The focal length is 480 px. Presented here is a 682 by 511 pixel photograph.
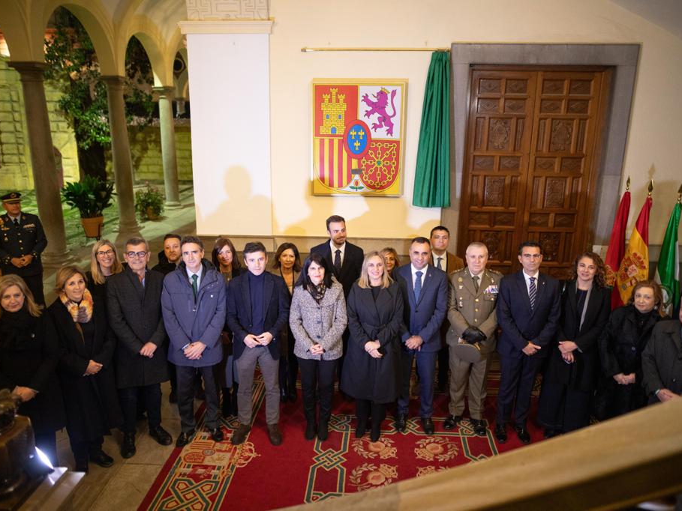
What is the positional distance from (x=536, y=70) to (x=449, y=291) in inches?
123

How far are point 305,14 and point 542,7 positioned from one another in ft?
8.58

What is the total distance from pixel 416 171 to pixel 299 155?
1.41 m

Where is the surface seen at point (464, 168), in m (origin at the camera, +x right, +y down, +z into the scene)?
(1.50, -1.05, 5.92)

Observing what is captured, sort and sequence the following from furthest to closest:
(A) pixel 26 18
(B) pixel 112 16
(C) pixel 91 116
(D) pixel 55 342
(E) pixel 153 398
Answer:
(C) pixel 91 116 > (B) pixel 112 16 > (A) pixel 26 18 > (E) pixel 153 398 > (D) pixel 55 342

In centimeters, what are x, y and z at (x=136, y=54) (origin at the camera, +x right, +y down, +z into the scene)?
(-644, -636, 1525)

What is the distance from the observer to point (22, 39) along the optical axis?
25.6ft

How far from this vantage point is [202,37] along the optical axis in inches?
220

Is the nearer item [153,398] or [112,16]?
[153,398]

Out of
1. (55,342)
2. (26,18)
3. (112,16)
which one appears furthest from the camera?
(112,16)

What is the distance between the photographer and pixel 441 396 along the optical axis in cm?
493

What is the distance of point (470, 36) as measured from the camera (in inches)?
215

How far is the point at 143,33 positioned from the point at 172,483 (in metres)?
11.0

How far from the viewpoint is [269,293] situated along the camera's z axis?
403 centimetres

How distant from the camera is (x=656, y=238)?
230 inches

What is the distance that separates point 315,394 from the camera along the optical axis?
4.24 meters

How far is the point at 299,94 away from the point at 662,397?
4580mm

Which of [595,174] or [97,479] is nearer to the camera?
[97,479]

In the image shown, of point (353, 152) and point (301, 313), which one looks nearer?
point (301, 313)

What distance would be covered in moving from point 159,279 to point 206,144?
2395 mm

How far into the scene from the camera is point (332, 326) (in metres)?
4.02

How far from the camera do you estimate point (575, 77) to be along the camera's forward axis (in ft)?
18.5

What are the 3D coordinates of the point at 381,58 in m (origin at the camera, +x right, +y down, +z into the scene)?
(0.46, -2.26, 5.56)
